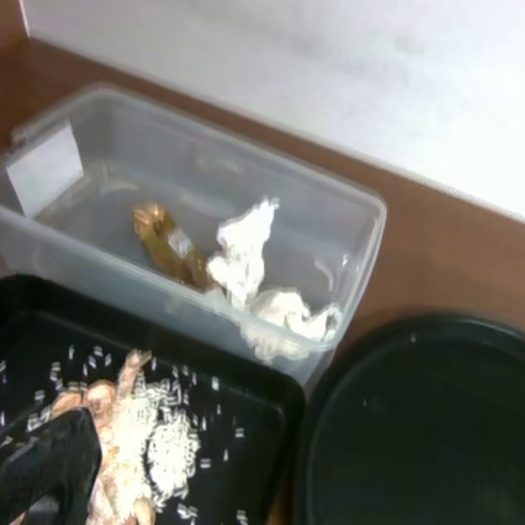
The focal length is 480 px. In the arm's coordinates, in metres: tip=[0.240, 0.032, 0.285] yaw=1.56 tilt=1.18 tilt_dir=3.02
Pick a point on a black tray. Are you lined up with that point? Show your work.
Black tray: at (31, 318)
Going straight down, the gripper lands: below the picture
Offset right in the picture ≈ -0.189 m
Offset up in the picture ≈ 0.188 m
Picture right, in the arm's axes = (cos(yaw), sin(yaw)) = (cos(1.56), sin(1.56)) = (0.011, 1.000)
Picture up, in the arm's axes = (-sin(yaw), cos(yaw)) = (-1.000, 0.011)
Move = offset right × picture right + offset up × picture up = -0.189 × (0.011, 1.000) + 0.188 × (-1.000, 0.011) = (-0.190, -0.187) m
Target = tip + move = (0.240, 0.032) + (-0.190, -0.187) = (0.050, -0.155) m
Length of the move = √((-0.190)² + (-0.187)²) = 0.267 m
Lined up (within 0.02 m)? 0.267 ≥ 0.02, so no
